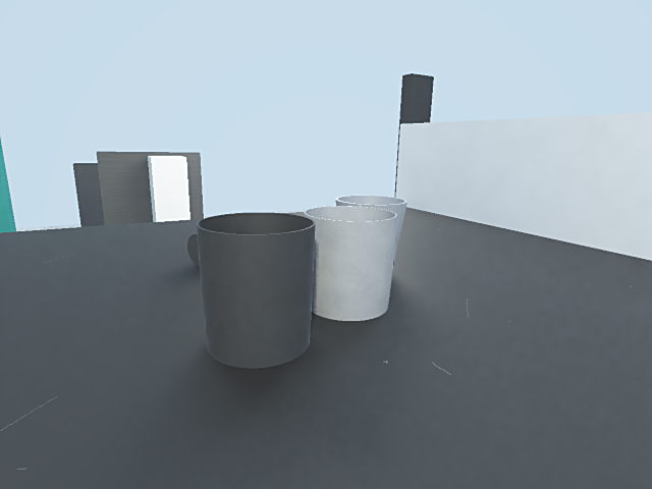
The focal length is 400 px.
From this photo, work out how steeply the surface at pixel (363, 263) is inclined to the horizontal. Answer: 89 deg
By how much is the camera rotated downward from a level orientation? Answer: 14 deg
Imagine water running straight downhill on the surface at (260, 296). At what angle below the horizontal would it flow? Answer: 88 deg
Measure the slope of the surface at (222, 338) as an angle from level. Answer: 88 deg
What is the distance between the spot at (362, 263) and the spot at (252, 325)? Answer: 0.124m
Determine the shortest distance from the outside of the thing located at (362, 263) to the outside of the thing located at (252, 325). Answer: 0.025m
